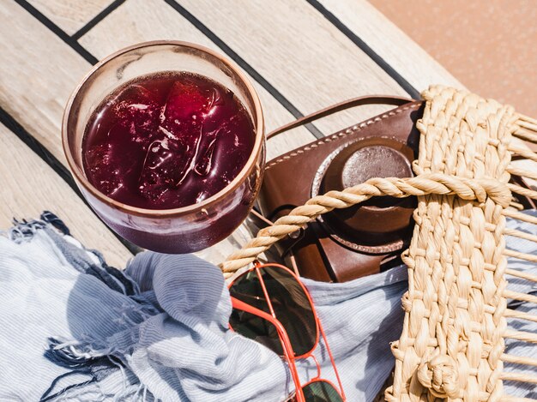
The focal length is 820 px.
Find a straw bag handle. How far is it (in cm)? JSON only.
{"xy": [361, 190], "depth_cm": 44.8}
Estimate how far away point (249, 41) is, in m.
0.600
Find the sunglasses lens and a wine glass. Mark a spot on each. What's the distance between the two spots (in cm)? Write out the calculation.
Sunglasses lens: pixel (282, 307), depth ≈ 49.0 cm
Wine glass: pixel (180, 219), depth ≈ 33.4 cm
Gap in the image plane ≈ 7.2 cm
Depth gap = 49.0 − 33.4 = 15.6 cm
Straight-line distance = √(gap in the image plane² + depth gap²) = √(7.2² + 15.6²) = 17.2 cm
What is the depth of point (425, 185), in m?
0.448
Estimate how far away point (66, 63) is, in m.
0.577
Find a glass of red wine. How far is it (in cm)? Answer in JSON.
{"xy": [166, 144], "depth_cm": 35.7}
